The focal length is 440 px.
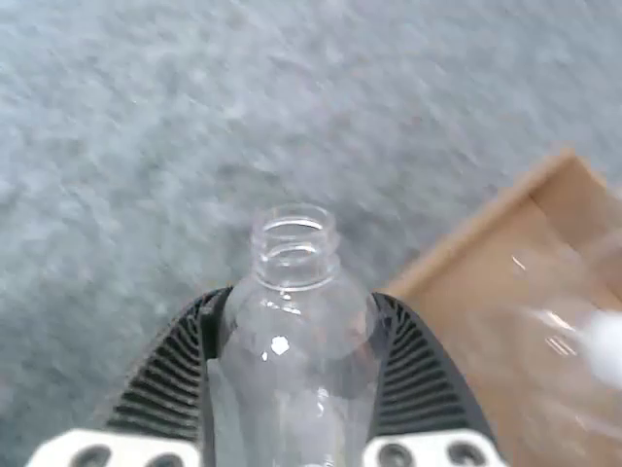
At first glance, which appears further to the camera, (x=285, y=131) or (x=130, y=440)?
(x=285, y=131)

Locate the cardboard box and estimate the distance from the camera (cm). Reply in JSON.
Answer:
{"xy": [505, 282], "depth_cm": 27.1}

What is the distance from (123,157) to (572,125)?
31.8 centimetres

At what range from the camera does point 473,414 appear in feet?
0.282

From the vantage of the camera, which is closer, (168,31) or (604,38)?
(168,31)

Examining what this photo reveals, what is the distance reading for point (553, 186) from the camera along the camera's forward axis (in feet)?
0.860

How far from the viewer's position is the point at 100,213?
10.00 inches

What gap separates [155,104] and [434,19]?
22.3 centimetres

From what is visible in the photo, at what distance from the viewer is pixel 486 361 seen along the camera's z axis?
0.253 metres

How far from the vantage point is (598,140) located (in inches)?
12.98

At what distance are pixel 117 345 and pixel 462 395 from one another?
7.82 inches

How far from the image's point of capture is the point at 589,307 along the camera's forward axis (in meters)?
0.270

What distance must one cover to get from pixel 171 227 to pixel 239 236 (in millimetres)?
40

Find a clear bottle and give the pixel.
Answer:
(293,341)

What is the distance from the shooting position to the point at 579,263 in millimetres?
276

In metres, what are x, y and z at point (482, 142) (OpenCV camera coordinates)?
(0.115, -0.065, 0.312)

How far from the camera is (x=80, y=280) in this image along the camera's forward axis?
24.0 centimetres

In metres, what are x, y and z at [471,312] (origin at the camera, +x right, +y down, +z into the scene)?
(0.091, 0.047, 0.263)

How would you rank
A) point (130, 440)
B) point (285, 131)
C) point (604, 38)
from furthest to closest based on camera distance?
point (604, 38) > point (285, 131) > point (130, 440)
